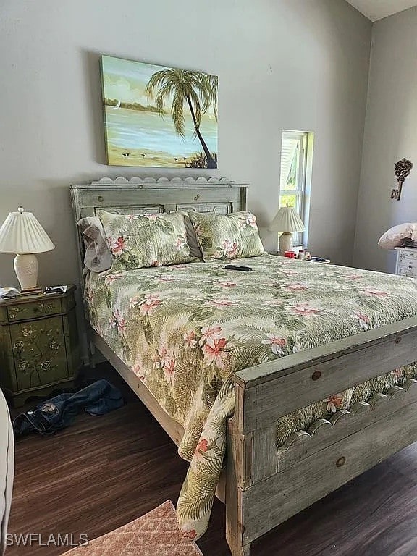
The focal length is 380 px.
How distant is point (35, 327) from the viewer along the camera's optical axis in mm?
2277

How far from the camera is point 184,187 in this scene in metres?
3.02

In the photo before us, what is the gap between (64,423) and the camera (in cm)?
212

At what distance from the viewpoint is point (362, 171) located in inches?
168

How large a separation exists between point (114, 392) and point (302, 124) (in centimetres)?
302

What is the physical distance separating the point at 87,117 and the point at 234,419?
2358 millimetres

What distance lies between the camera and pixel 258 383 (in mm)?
1058

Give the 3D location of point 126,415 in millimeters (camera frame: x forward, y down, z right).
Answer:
(2217, 815, -485)

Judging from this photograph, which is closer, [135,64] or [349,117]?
[135,64]

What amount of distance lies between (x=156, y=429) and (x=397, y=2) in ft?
14.2

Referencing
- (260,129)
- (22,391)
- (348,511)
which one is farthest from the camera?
(260,129)

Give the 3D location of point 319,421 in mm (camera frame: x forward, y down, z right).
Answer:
(1275, 488, 378)

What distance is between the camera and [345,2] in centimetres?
371

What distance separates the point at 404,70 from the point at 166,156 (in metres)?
2.66

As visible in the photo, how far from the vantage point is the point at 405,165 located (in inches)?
151

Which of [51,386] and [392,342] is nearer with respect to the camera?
[392,342]

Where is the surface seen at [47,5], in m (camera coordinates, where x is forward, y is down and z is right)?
(2.38, -1.73, -1.02)

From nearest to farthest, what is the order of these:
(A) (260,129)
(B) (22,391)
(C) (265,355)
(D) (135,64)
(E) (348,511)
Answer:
(C) (265,355) < (E) (348,511) < (B) (22,391) < (D) (135,64) < (A) (260,129)

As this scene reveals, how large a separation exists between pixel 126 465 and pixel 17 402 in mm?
904

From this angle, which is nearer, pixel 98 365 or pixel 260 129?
pixel 98 365

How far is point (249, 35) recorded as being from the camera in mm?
3230

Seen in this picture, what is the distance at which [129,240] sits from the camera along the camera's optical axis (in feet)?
7.90

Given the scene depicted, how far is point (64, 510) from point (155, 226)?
1.65 meters
